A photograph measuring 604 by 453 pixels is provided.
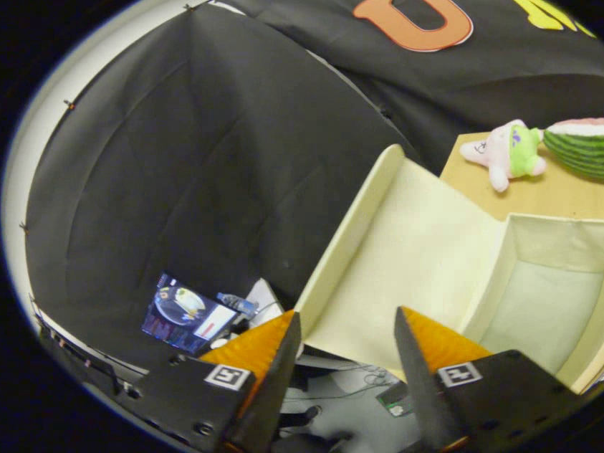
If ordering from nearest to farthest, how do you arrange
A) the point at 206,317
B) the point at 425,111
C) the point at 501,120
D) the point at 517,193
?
the point at 517,193, the point at 501,120, the point at 425,111, the point at 206,317

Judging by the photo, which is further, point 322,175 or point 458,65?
point 322,175

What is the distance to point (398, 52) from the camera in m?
0.46

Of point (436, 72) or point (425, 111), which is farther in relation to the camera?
point (425, 111)

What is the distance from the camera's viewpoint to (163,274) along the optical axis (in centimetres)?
70.2

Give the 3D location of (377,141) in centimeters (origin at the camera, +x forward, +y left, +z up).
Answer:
(79.7, -28.0, 37.7)

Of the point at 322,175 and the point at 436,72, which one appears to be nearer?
the point at 436,72

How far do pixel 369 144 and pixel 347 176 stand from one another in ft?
0.55

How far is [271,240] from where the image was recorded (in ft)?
3.04

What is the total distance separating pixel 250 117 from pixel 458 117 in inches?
27.94

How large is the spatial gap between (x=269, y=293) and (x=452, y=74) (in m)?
1.15

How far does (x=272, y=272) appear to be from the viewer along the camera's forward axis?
3.238 ft

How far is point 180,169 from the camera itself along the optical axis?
70.4cm

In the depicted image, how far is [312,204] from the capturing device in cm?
88.7

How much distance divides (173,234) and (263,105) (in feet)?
2.04

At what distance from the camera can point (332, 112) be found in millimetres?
724

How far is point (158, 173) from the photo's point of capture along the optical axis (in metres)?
0.68

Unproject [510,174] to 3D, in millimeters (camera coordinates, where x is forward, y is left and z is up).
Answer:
(352, -468, 138)

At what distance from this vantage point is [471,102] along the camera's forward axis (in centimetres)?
46.5

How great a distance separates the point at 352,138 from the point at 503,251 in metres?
0.70

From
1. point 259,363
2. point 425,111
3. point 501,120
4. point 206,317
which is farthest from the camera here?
point 206,317

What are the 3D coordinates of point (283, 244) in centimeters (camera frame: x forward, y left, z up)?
(94.3, 7.8, -8.2)

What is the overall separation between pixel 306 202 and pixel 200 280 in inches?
23.27
